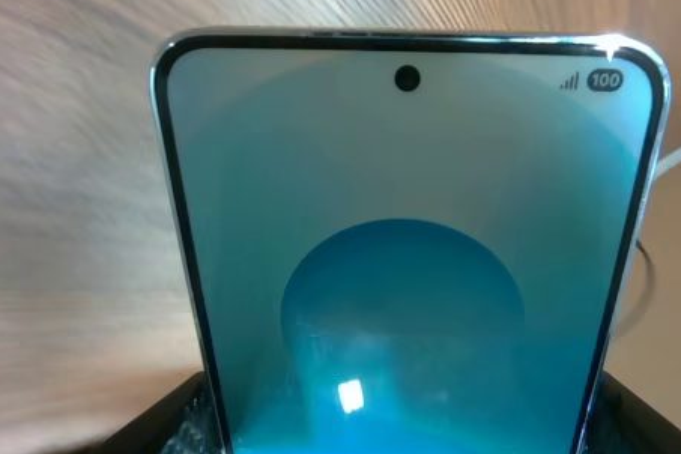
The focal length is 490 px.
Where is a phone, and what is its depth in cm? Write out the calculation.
Pixel: (409, 170)
Opposite edges: (184, 261), (627, 261)
Size in pixels = 627 − 184 = 443 px
Real size ≈ 6.9 cm
Depth = focal length × real size ÷ size in pixels = 490 × 6.9 ÷ 443 = 7.6 cm
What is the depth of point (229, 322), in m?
0.082
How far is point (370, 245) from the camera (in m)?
0.075
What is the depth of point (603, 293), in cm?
7.7
